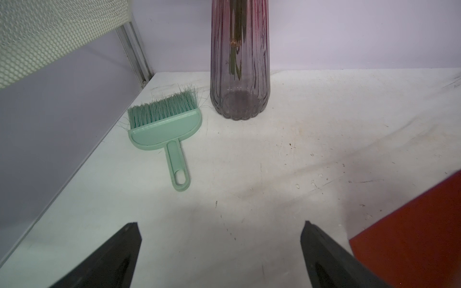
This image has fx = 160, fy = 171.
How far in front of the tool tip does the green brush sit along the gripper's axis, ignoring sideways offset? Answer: The approach-axis offset between the TCP and the green brush is 19.8cm.
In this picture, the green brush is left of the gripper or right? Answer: Horizontally, the green brush is offset from the gripper to the left.
